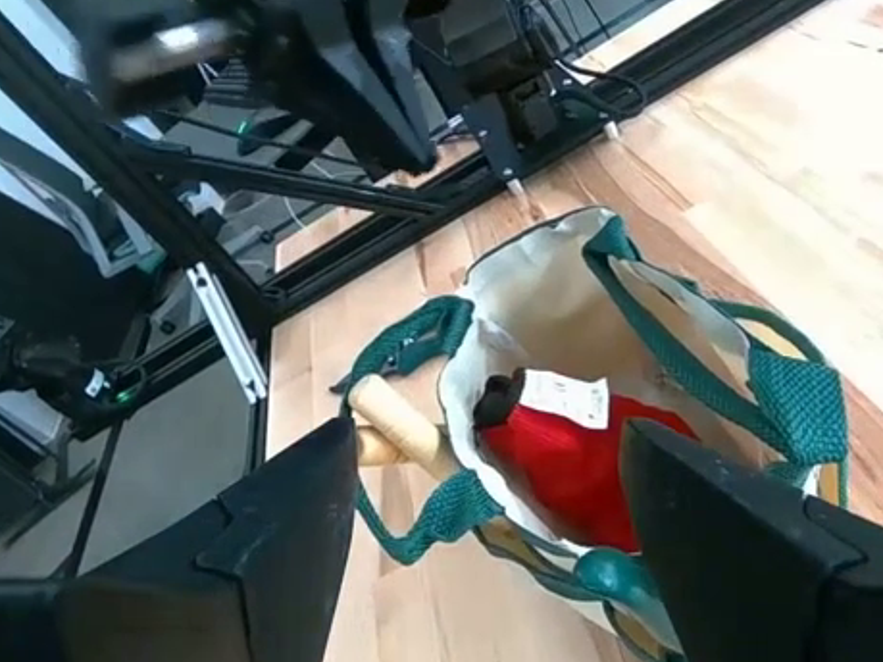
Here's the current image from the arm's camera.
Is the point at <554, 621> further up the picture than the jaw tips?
Nope.

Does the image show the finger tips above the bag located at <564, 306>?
Nope.

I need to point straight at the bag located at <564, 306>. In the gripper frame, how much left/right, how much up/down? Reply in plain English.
In the end effector's frame, pointing the fingers straight at the bag located at <564, 306> calls for a shift of 0.054 meters right and 0.047 meters down.

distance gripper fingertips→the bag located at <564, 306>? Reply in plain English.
The Euclidean distance from the gripper fingertips to the bag located at <564, 306> is 0.230 meters.

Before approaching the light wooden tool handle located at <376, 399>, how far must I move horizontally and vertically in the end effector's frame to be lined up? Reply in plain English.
To center the light wooden tool handle located at <376, 399> on the tool axis, the gripper moves 0.036 meters left and 0.053 meters down.

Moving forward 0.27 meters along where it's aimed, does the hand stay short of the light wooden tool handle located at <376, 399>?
Nope

